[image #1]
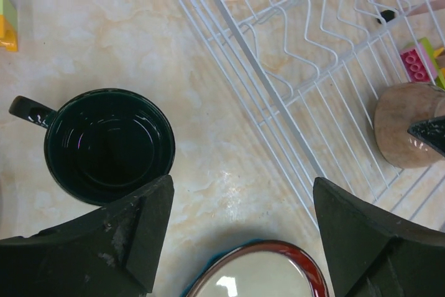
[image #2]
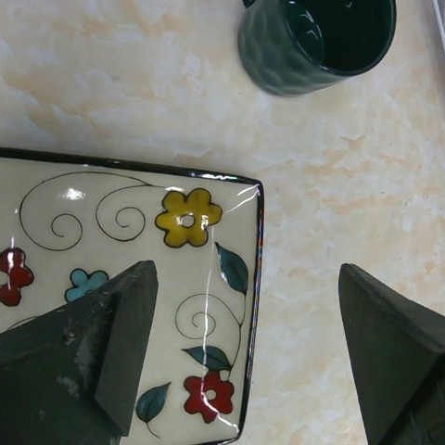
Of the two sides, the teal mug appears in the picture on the right.
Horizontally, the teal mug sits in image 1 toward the left.
